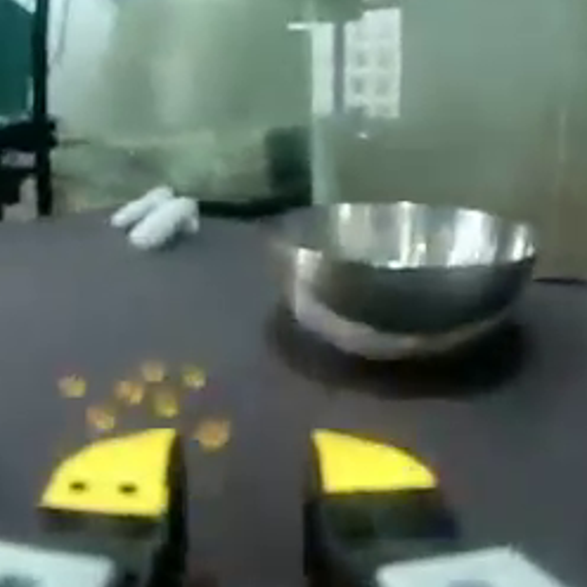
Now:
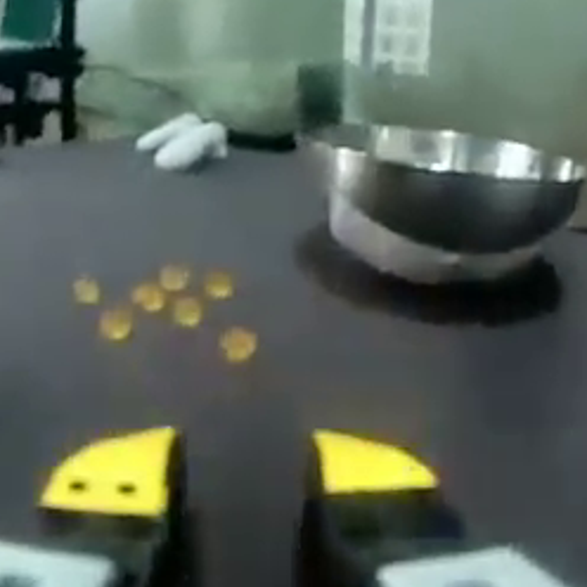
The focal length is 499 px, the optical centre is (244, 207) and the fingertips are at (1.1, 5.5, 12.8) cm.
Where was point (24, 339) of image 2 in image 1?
[19, 435]
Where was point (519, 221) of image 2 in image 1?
[471, 304]
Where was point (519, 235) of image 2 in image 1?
[473, 314]
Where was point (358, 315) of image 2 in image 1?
[328, 394]
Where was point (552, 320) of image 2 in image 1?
[519, 381]
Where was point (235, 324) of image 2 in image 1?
[209, 415]
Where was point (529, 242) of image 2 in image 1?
[484, 318]
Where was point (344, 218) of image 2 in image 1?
[307, 309]
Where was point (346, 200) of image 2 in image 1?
[308, 294]
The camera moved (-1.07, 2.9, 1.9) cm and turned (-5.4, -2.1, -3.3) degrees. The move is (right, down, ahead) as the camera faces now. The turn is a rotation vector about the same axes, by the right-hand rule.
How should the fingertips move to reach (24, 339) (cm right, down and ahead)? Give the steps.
Same point in image 1: (19, 435)
Lens distortion: too large to triangulate
Estimated depth ≈ 23.1 cm
Right of the camera ≈ -11.3 cm
Down from the camera ≈ 6.8 cm
From the fingertips = (right, down, depth) − fingertips = (-11.3, 6.8, 23.1) − (1.1, 5.5, 12.8) = (-12.4, 1.3, 10.3) cm
Between the fingers? no
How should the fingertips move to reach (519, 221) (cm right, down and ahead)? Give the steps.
Same point in image 1: (471, 304)
Lens distortion: too large to triangulate
Estimated depth ≈ 23.4 cm
Right of the camera ≈ 14.5 cm
Down from the camera ≈ 0.7 cm
From the fingertips = (right, down, depth) − fingertips = (14.5, 0.7, 23.4) − (1.1, 5.5, 12.8) = (13.4, -4.8, 10.6) cm
Between the fingers? no
